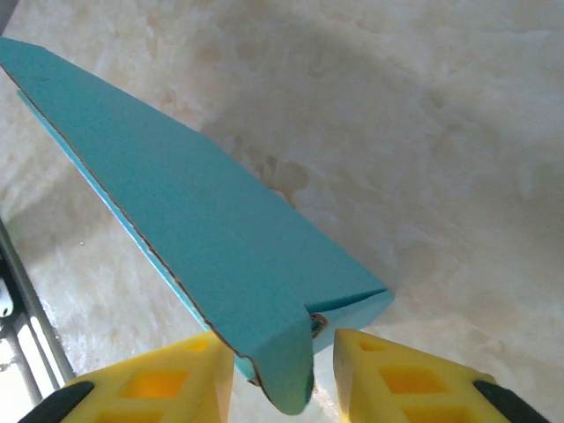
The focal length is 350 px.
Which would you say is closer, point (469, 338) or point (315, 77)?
point (469, 338)

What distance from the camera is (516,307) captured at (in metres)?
0.177

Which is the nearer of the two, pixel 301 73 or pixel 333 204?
pixel 333 204

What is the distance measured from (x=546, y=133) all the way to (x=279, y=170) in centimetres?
15.9

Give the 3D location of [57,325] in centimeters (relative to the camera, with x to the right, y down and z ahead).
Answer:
(-23.0, 11.3, 35.1)

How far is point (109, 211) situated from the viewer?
13.21 inches

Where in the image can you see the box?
[203, 229]

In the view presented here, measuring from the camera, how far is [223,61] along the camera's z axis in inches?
11.48

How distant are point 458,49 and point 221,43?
0.187 meters

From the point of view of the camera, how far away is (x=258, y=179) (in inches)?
10.23

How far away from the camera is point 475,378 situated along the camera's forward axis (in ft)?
0.212

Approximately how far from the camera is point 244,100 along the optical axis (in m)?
0.276

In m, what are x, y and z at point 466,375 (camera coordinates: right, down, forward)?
(0.035, 0.031, 0.066)

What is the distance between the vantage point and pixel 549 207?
0.176 meters

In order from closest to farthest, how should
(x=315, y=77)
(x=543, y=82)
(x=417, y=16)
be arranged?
(x=543, y=82)
(x=417, y=16)
(x=315, y=77)

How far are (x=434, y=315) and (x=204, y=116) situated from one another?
22.9 centimetres

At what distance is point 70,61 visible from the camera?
40.2 centimetres

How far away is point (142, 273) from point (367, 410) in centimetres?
27.9
